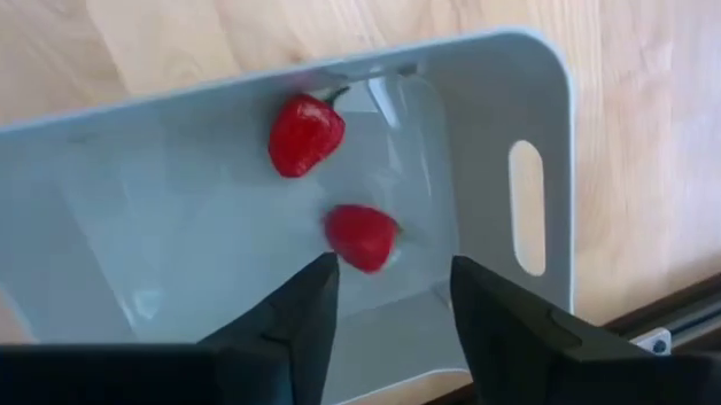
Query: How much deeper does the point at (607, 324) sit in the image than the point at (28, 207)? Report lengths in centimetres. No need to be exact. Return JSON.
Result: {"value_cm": 11}
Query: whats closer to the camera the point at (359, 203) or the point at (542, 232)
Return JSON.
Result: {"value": "point at (359, 203)"}
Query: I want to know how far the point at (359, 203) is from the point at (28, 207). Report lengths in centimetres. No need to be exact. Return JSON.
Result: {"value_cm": 15}
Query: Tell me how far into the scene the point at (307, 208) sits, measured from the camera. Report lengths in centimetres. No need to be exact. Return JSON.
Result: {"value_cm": 20}
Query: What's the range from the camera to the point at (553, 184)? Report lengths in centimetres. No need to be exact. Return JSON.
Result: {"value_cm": 13}
